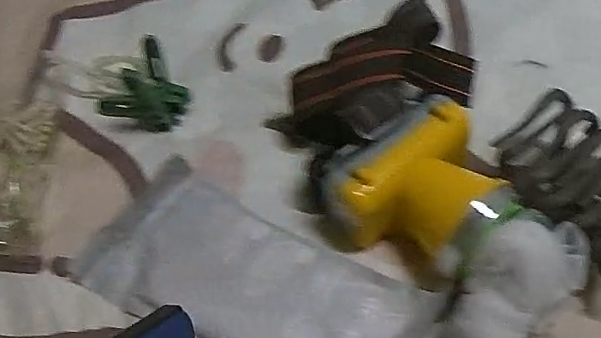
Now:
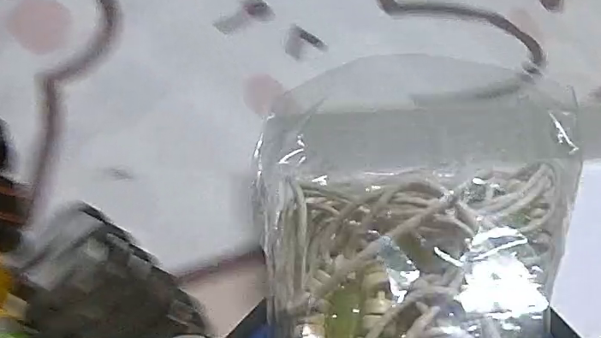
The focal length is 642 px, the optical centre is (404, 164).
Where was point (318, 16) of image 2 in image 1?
out of view
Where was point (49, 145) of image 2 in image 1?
[459, 29]
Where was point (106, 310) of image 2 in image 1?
out of view
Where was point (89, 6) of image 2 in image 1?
out of view
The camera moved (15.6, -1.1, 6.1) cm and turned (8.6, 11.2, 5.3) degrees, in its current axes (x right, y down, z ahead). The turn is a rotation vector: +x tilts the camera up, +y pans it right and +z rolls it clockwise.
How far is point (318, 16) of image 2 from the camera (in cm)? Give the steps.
Match in image 1: out of view, so can't triangulate
Depth by eye: about 43.5 cm
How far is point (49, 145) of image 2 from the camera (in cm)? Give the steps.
Match in image 1: (459, 29)
Lens distortion: too large to triangulate
Depth by eye: about 32.5 cm
